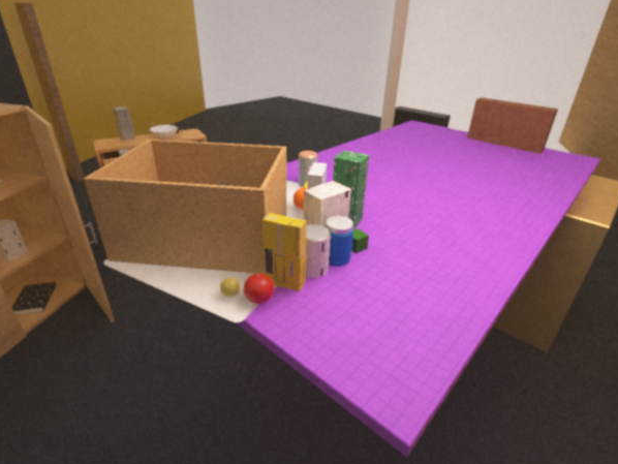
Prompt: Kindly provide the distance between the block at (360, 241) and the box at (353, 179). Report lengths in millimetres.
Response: About 174mm, straight-line.

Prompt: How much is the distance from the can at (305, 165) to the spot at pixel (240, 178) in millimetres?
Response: roughly 280mm

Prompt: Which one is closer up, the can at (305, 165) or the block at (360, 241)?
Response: The block is the nearer one.

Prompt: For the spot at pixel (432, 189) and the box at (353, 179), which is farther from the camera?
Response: It would be the spot at pixel (432, 189).

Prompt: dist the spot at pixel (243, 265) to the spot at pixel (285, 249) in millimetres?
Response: My estimate is 147mm.

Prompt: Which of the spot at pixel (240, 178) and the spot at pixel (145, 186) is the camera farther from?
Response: The spot at pixel (240, 178) is further away.

